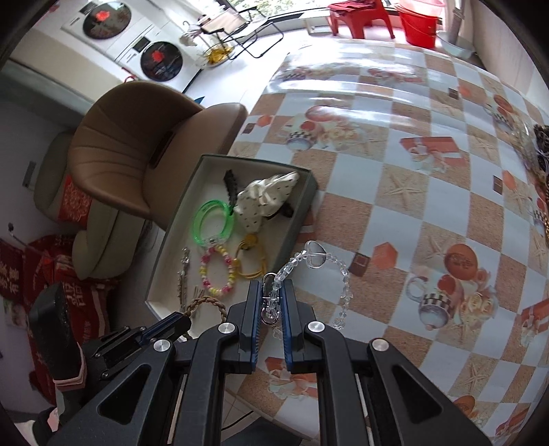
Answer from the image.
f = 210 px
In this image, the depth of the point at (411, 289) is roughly 7.7 inches.
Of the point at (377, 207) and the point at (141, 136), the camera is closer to the point at (377, 207).
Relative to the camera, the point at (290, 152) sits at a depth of 12.2 inches.
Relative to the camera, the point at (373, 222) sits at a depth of 9.2 inches.
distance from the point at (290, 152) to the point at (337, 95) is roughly 5.7 inches
